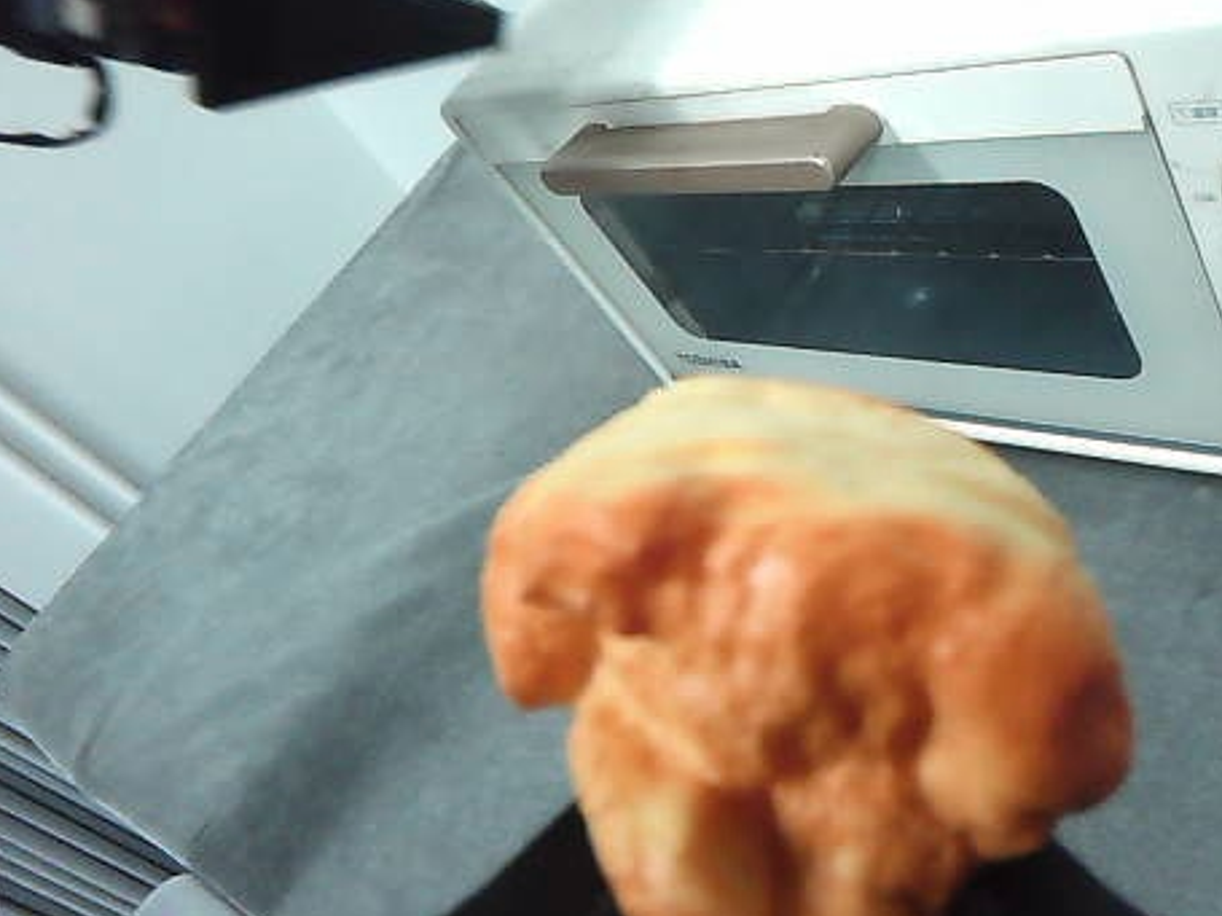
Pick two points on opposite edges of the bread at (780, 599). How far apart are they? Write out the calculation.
Actual size ≈ 4.8 cm
Edge pixels: (669, 388), (944, 911)
Apparent size = √((944 − 669)² + (911 − 388)²) = 591 px
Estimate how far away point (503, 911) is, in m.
0.08
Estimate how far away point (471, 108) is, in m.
0.47
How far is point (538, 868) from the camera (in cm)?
8.9
